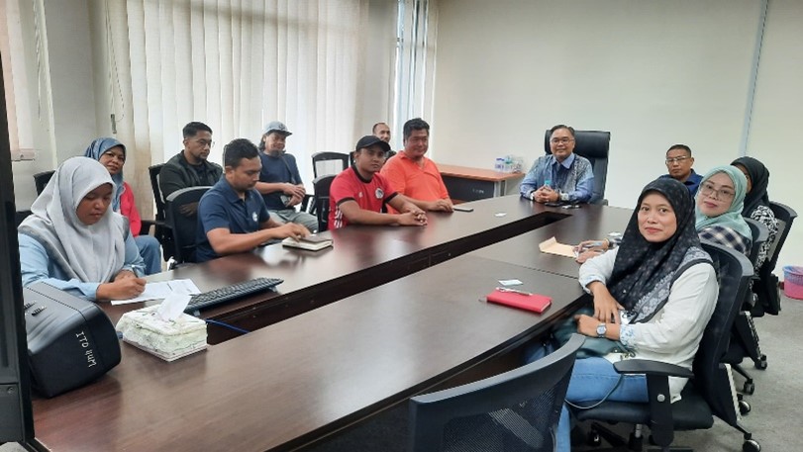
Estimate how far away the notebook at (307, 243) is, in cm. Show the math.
Endpoints: (281, 243), (333, 243)
Actual span ≈ 23.6 cm
Apparent span = 333 − 281 = 52 px
Focal length ≈ 550 px
Distance = focal length × actual span ÷ apparent span = 550 × 23.6 ÷ 52 = 249.6 cm
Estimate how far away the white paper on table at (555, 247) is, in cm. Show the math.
Endpoints: (538, 246), (577, 253)
Actual span ≈ 19.8 cm
Apparent span = √((577 − 538)² + (253 − 246)²) = 40 px
Distance = focal length × actual span ÷ apparent span = 550 × 19.8 ÷ 40 = 272.2 cm
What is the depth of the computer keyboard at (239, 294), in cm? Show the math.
Endpoints: (185, 308), (282, 279)
Actual span ≈ 33.4 cm
Apparent span = √((282 − 185)² + (308 − 279)²) = 101 px
Distance = focal length × actual span ÷ apparent span = 550 × 33.4 ÷ 101 = 181.9 cm
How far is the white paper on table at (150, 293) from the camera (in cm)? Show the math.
Endpoints: (110, 302), (200, 291)
Actual span ≈ 30.4 cm
Apparent span = √((200 − 110)² + (302 − 291)²) = 91 px
Distance = focal length × actual span ÷ apparent span = 550 × 30.4 ÷ 91 = 183.7 cm
